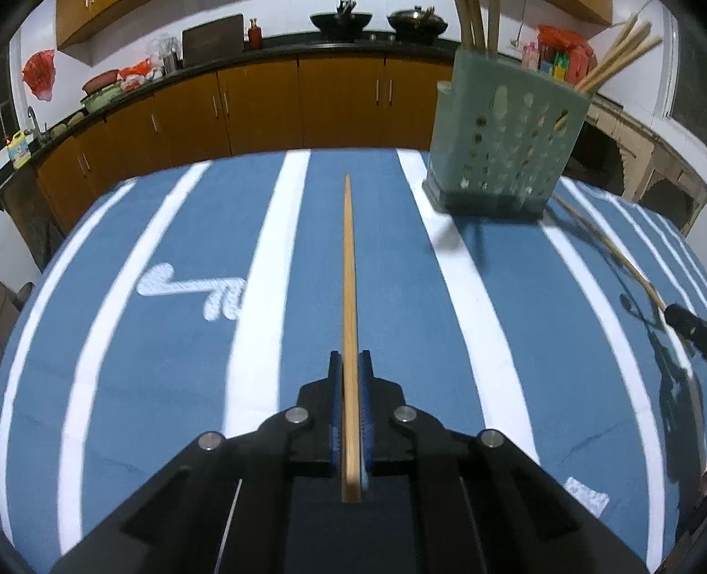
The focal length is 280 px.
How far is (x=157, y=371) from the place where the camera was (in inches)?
5.21

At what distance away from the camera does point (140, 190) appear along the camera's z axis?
0.28 meters

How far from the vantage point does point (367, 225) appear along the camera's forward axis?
8.61 inches

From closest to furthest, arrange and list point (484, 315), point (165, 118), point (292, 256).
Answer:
point (484, 315)
point (292, 256)
point (165, 118)

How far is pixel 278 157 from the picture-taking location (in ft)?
0.99

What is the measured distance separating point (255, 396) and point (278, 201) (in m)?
0.17

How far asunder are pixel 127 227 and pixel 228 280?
175mm

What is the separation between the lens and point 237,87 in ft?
3.20

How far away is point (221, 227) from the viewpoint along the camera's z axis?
0.22 meters

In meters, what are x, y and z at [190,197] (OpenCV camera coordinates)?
(-0.173, -0.096, 0.253)

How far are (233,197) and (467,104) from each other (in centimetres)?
22.1

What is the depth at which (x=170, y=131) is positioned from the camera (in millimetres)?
1069

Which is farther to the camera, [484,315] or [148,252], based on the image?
[148,252]

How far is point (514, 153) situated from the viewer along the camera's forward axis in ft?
0.61

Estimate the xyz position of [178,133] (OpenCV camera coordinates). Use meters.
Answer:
(-0.900, -0.797, 1.091)

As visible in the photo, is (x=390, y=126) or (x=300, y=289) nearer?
(x=300, y=289)

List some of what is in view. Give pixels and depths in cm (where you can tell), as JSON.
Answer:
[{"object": "pale green perforated utensil holder", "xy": [503, 143], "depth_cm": 18.0}, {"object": "wooden chopstick", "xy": [349, 277]}, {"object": "blue striped tablecloth", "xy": [167, 359], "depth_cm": 13.8}]

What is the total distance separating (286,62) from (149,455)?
4.463 feet
